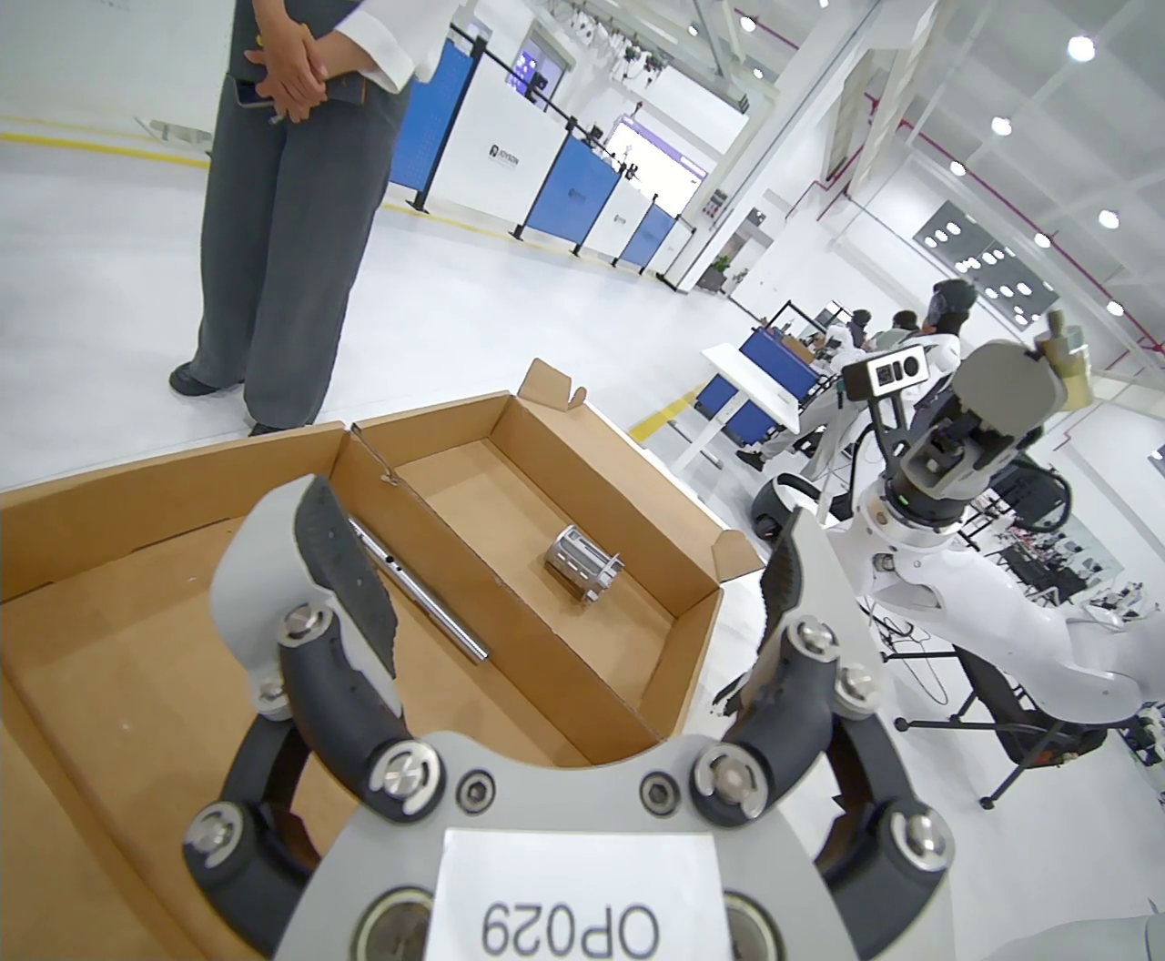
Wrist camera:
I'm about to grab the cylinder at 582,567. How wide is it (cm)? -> 4.3cm or so.
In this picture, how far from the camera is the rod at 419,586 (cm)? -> The rod at 419,586 sits about 31.9cm away.
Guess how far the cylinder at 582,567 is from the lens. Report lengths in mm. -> Approximately 396mm.
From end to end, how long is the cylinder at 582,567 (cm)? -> Estimated 6.6cm.
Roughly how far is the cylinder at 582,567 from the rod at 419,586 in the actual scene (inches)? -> About 5.7in apart.
